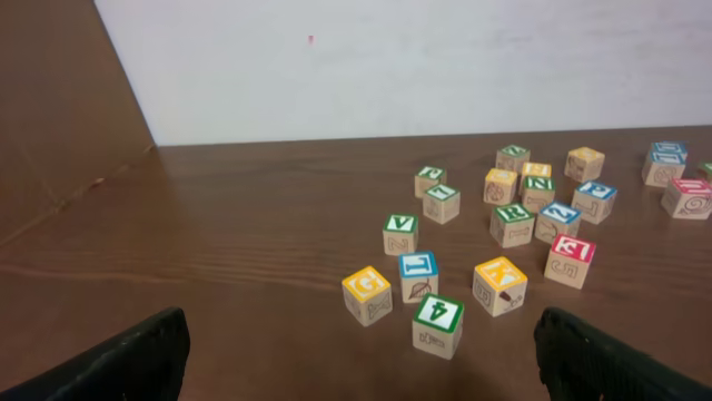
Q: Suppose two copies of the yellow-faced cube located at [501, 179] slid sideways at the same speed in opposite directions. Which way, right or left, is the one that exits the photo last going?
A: Left
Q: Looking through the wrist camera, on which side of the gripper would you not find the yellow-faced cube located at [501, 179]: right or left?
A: Left
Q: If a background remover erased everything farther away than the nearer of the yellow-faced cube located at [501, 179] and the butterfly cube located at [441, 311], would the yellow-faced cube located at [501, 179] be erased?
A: Yes
